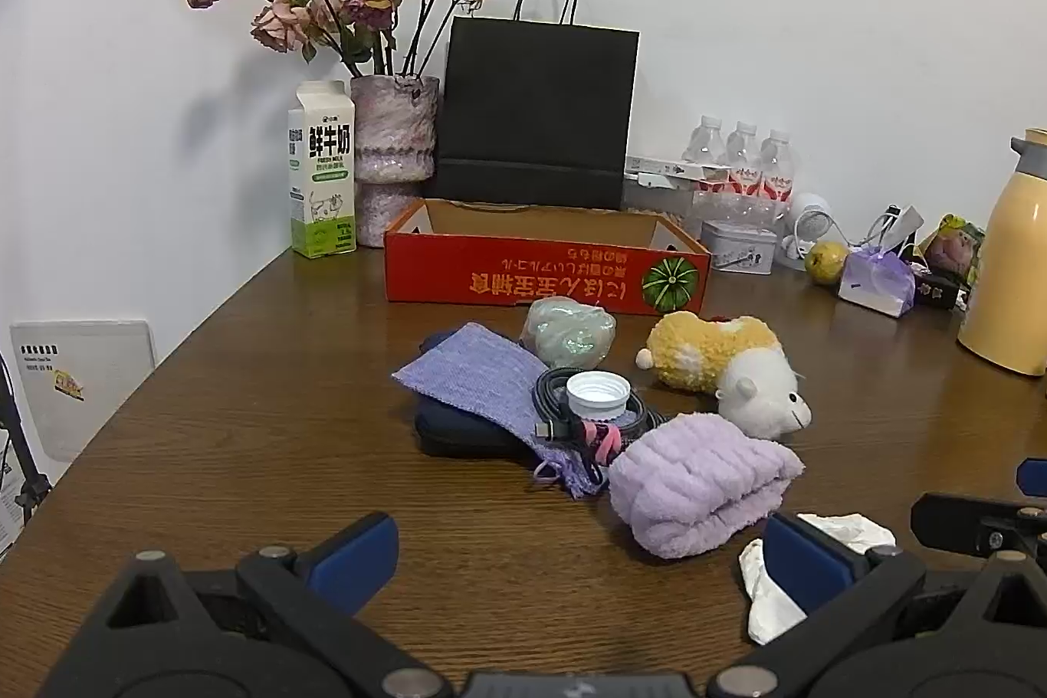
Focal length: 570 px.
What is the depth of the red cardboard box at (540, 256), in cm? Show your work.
Real span ≈ 32.3 cm
Edge pixels: (386, 248), (708, 266)
Apparent span = sqrt((708 - 386)^2 + (266 - 248)^2) = 323 px
Distance = focal length * real span / apparent span = 570 * 32.3 / 323 = 57.0 cm
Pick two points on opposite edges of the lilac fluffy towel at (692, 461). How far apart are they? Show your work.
Real span ≈ 6.6 cm
Edge pixels: (667, 423), (737, 531)
Apparent span = sqrt((737 - 667)^2 + (531 - 423)^2) = 129 px
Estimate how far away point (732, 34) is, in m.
0.784
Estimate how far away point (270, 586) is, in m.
0.079
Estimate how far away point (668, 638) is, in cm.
22.3
